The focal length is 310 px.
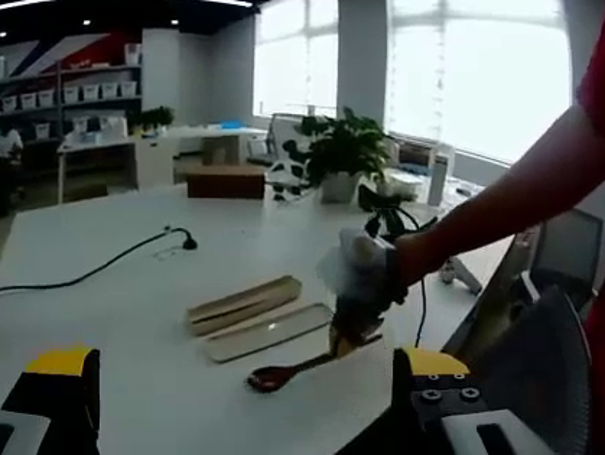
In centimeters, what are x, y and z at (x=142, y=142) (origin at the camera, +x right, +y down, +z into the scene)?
(-162.6, -87.2, 273.2)

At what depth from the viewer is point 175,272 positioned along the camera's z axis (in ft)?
2.095

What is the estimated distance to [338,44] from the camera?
309.7 centimetres

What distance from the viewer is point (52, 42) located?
3467 mm

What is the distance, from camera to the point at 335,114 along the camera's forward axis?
11.307 ft

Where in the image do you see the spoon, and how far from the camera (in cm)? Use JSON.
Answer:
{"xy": [290, 373], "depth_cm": 41.4}

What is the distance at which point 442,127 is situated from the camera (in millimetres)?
2511

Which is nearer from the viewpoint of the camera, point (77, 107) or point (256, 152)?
point (256, 152)

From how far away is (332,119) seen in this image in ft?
3.817

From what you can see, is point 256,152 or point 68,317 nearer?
point 68,317

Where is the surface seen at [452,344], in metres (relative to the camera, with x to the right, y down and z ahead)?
(0.318, 0.241, 0.547)

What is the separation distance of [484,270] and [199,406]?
781mm

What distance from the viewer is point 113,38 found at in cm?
423.2

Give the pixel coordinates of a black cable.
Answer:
(81, 280)

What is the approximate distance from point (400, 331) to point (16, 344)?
700mm

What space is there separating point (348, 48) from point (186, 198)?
2.881 metres

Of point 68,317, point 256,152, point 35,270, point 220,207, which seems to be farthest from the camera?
point 256,152

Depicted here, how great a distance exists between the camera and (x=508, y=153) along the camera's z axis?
81.79 inches

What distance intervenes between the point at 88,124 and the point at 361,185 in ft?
17.164

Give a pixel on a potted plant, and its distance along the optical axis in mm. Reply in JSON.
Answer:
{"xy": [344, 152], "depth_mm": 1121}
